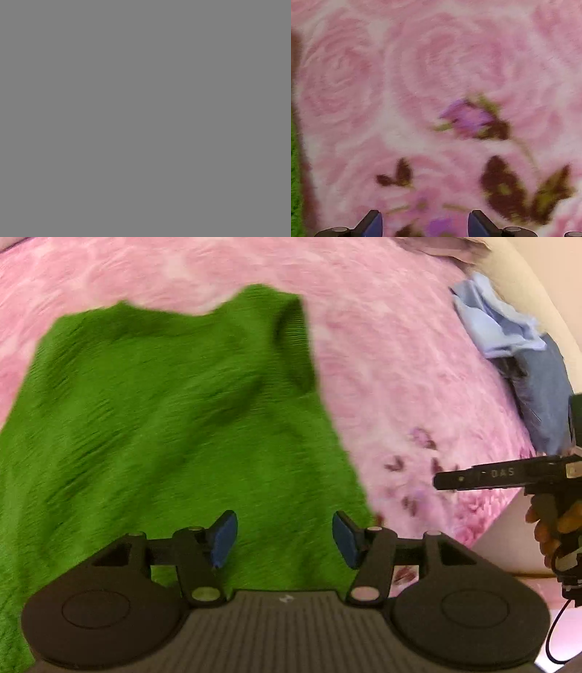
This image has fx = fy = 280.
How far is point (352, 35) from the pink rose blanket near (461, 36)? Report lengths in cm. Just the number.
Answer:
10.4
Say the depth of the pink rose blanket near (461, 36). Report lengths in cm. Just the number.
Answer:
23.2
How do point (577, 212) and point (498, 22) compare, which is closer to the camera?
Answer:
point (577, 212)
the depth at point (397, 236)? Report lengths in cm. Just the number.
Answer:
19.7
